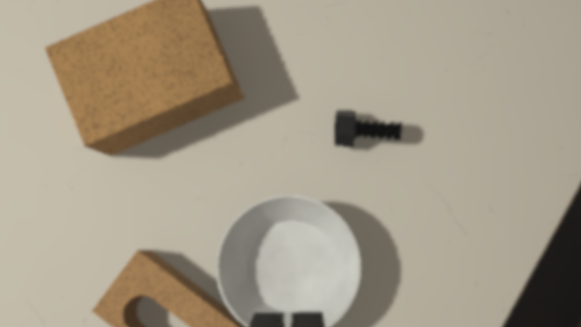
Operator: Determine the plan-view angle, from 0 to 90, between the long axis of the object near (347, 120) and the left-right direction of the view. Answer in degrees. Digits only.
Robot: 4
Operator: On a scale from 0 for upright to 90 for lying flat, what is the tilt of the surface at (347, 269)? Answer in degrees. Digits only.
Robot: 31
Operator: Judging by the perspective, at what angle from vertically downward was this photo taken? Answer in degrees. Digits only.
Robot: 10
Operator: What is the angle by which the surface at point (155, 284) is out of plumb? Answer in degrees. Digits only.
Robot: 90
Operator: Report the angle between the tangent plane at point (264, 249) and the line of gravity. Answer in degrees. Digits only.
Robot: 89
